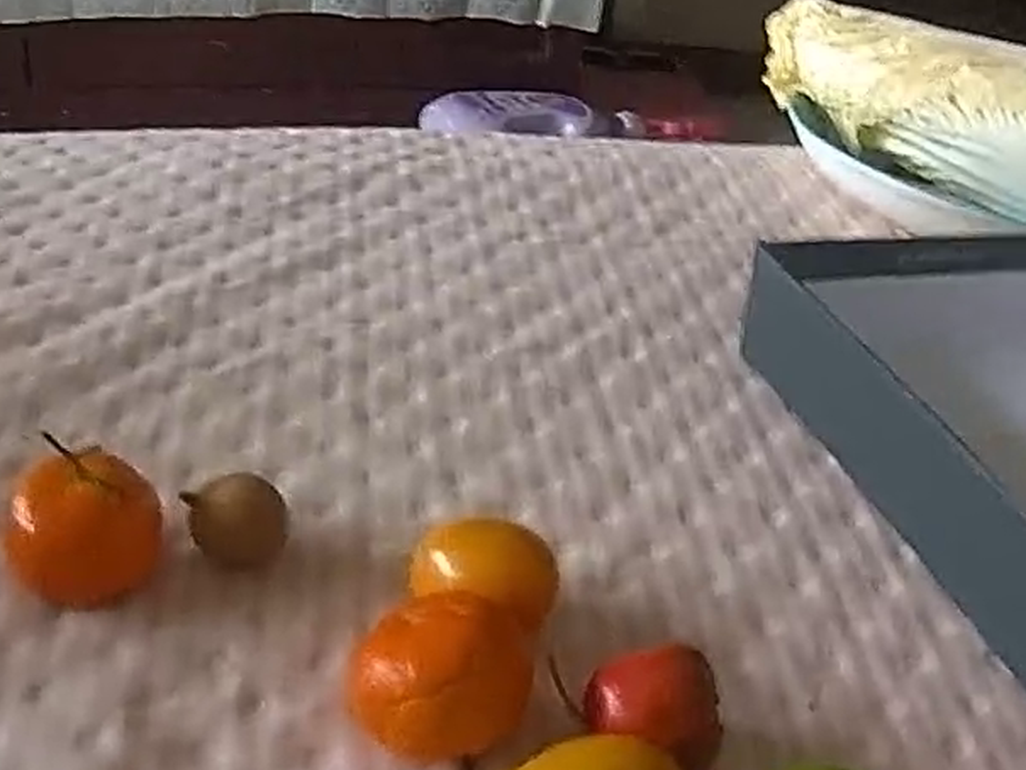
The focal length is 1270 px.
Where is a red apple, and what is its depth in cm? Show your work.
Pixel: (658, 692)
Edges: (597, 669), (721, 723)
Size in the image = √((721 − 597)² + (723 − 669)²) = 135 px
Actual size ≈ 2.9 cm
Depth = focal length × actual size / size in the image = 1270 × 2.9 / 135 = 27.3 cm
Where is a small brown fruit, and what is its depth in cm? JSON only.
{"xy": [234, 516], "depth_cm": 31.5}
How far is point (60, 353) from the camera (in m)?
0.408
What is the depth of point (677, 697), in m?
0.254
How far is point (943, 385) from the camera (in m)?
0.402
